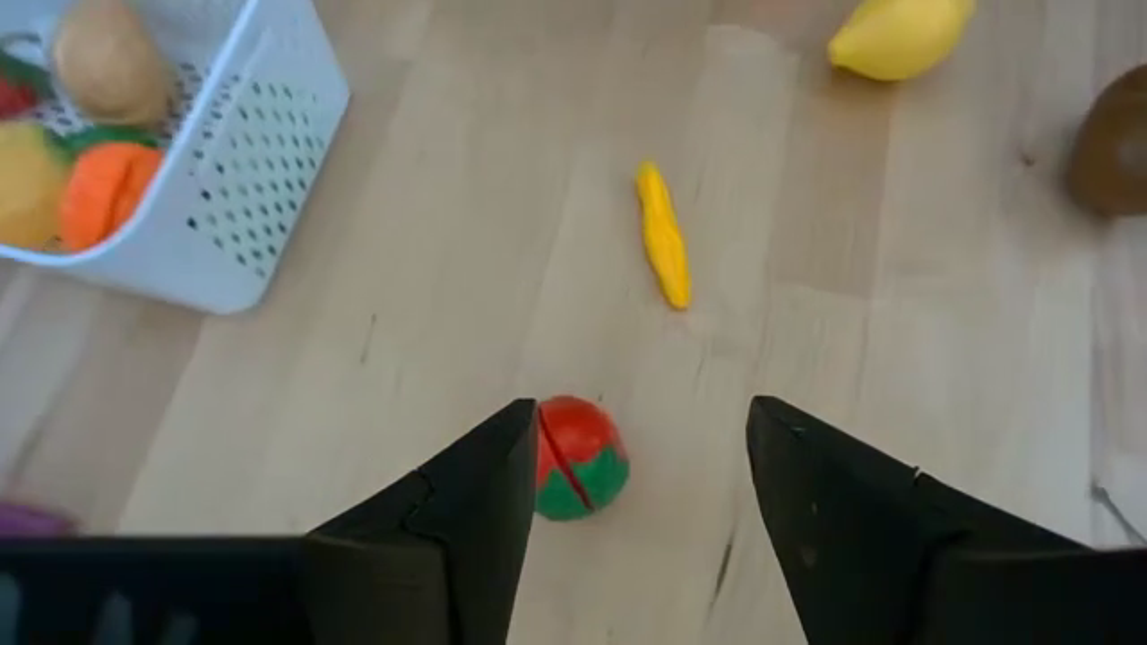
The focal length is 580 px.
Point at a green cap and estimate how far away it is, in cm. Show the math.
Pixel: (577, 455)
Edges: (582, 398), (582, 518)
Apparent span = 518 - 398 = 120 px
Physical span ≈ 4.1 cm
Distance from the camera = focal length * physical span / apparent span = 580 * 4.1 / 120 = 19.8 cm
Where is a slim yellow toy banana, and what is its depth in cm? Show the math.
Pixel: (664, 235)
Edges: (640, 164), (683, 308)
Apparent span = sqrt((683 - 640)^2 + (308 - 164)^2) = 150 px
Physical span ≈ 6.8 cm
Distance from the camera = focal length * physical span / apparent span = 580 * 6.8 / 150 = 26.3 cm
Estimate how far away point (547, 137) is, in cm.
27.3
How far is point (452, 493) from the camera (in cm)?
6.9
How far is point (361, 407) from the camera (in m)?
0.23
